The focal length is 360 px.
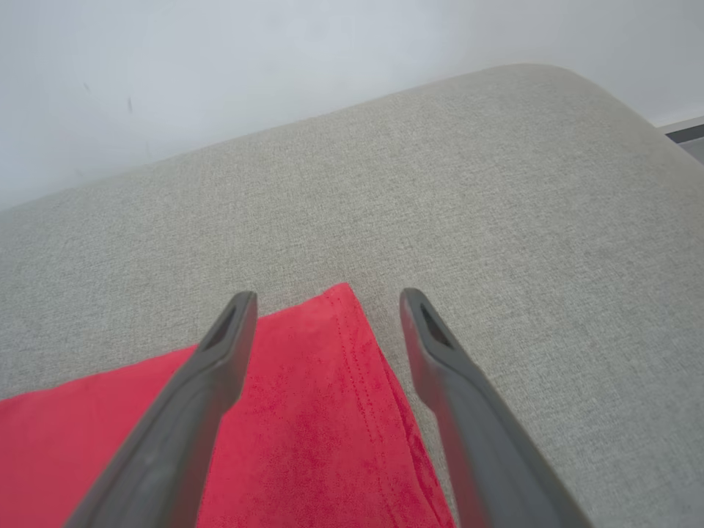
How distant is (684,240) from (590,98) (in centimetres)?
17.2

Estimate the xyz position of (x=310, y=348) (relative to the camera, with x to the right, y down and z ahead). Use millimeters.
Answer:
(-22, 47, 194)

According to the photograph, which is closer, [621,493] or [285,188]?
[621,493]

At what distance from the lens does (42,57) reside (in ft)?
1.28

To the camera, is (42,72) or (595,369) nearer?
(595,369)

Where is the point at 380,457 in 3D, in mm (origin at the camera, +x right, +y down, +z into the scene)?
(13, 89, 158)

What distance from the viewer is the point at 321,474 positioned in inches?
6.18

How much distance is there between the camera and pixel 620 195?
0.25 meters

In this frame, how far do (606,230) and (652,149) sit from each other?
0.11m

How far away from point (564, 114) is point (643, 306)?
19.0cm

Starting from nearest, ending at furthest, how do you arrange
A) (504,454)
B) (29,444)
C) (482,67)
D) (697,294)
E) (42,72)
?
(504,454)
(29,444)
(697,294)
(42,72)
(482,67)

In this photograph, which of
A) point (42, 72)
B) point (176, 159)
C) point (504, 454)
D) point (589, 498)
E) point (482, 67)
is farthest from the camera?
point (482, 67)

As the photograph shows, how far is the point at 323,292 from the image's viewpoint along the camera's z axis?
0.21 meters

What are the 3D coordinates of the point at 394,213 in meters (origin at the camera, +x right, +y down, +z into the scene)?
(0.030, -0.035, 0.255)

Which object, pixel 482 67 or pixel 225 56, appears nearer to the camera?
pixel 225 56

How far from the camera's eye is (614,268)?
0.701 ft

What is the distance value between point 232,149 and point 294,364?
233mm

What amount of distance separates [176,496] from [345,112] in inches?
13.88

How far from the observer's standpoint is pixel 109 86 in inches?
16.96

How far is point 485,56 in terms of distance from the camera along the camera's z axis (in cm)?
50.7

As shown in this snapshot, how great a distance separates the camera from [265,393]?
0.18 m

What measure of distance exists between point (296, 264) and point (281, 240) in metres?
0.03

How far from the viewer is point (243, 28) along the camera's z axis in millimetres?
422
